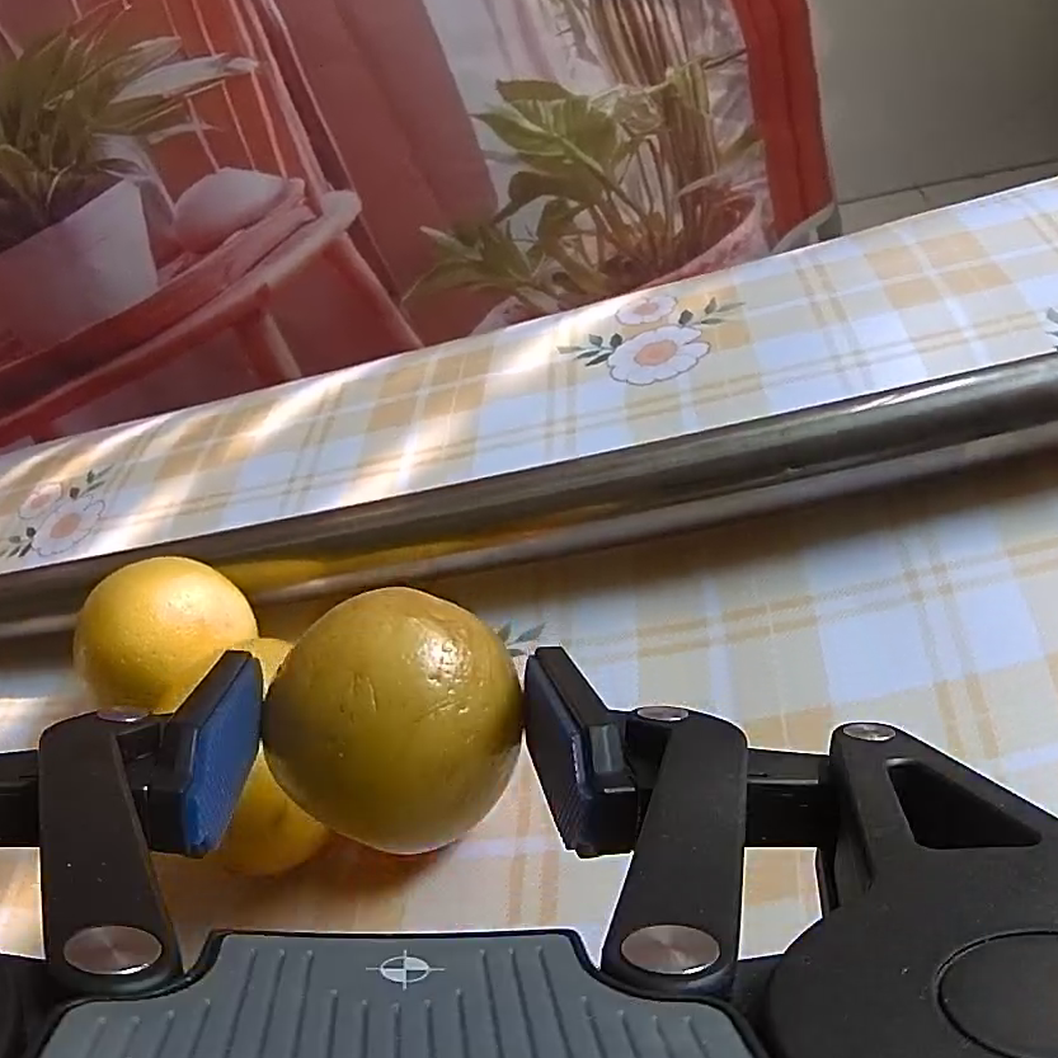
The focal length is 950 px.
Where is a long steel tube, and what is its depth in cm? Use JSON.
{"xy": [870, 441], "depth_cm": 23.1}
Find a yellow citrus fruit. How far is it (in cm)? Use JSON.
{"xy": [158, 619], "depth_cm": 25.3}
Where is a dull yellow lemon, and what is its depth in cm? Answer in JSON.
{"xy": [271, 831], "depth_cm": 20.2}
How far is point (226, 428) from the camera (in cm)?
42.5
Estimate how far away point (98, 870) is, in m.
0.066
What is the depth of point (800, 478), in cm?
23.9
